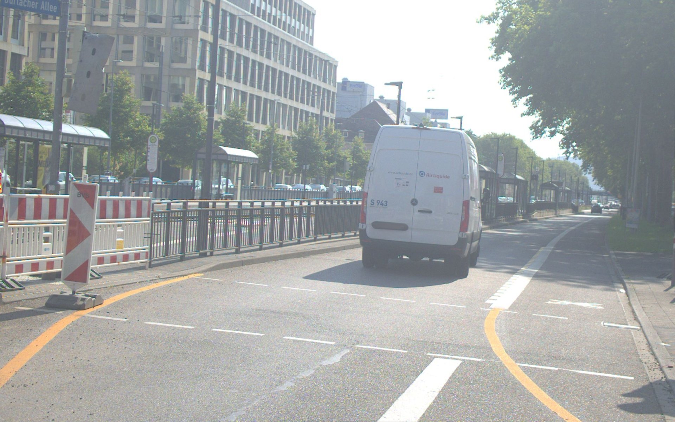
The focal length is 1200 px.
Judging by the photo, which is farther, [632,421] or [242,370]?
[242,370]

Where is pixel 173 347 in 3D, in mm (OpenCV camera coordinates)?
(-1385, 1199, 10343)

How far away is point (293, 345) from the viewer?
11.0m

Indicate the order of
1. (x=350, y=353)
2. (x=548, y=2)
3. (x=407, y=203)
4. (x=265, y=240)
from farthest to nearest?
1. (x=548, y=2)
2. (x=265, y=240)
3. (x=407, y=203)
4. (x=350, y=353)

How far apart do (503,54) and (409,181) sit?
33.2m

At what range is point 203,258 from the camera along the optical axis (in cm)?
1925

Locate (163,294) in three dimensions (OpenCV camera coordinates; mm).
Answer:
(-2035, 1033, 14291)

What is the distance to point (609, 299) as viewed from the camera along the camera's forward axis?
19575mm

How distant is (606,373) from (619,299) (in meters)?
9.01

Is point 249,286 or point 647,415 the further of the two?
point 249,286

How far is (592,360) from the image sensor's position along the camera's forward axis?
39.2ft

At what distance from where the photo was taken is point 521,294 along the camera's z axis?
62.2ft

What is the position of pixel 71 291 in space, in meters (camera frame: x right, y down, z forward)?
(-2.77, 0.88, 12.63)

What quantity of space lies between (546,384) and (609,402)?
0.71 m

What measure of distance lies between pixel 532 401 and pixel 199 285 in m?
7.45

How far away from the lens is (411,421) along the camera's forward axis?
8.04 metres

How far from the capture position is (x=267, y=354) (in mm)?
10282

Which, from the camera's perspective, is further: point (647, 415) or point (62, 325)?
point (62, 325)

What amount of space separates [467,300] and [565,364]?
18.5 feet

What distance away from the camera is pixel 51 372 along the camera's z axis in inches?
344

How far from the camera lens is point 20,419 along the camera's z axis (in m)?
7.22

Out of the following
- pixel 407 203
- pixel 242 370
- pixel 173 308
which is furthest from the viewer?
pixel 407 203

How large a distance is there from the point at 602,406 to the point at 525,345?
3.14m
